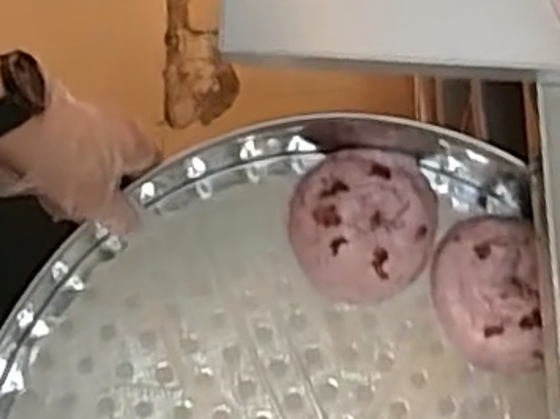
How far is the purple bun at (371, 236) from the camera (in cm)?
68.0
